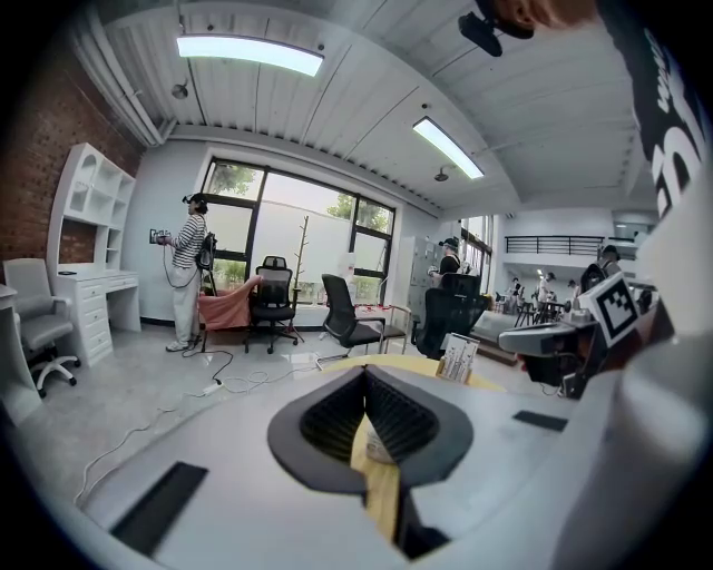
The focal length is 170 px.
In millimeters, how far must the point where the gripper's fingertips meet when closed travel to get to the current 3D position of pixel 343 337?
1331

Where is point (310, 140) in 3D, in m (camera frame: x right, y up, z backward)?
(-0.728, 2.145, -2.020)

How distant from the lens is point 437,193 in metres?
3.032

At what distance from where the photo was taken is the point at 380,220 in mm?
3409

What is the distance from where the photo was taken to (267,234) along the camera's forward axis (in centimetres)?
244.5

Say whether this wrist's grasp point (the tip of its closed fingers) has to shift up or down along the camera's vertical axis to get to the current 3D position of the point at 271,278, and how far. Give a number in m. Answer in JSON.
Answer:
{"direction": "up", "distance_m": 0.119}

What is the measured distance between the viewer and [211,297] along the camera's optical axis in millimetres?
1411

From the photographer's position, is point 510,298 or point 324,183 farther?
point 510,298

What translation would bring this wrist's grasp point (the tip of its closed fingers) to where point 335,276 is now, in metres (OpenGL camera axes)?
(-0.195, 0.110, -1.245)

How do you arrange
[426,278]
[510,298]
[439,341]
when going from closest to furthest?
1. [439,341]
2. [426,278]
3. [510,298]

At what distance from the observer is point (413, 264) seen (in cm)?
295.9

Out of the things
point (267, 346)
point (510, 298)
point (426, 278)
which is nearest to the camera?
point (267, 346)

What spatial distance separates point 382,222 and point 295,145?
217.5cm

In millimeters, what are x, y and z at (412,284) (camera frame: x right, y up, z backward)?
(986, -17, -2990)

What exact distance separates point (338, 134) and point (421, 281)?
2.801 m

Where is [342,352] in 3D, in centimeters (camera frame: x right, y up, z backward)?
(-20.9, -88.6, -205.9)

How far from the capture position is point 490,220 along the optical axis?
4663mm

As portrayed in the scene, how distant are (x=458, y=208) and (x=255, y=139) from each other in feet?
13.427

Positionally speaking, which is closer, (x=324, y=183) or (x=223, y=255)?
(x=223, y=255)

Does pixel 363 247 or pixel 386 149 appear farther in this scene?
pixel 363 247

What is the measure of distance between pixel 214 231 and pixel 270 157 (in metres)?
1.404

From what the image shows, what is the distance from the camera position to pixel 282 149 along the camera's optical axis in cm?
198.6

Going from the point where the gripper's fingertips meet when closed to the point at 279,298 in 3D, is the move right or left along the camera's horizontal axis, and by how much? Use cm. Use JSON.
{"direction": "left", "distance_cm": 113.8}

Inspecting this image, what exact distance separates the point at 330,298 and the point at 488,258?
5.774m

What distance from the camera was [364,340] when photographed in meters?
1.480

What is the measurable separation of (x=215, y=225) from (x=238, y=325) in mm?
1669

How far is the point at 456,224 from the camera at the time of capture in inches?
165.77
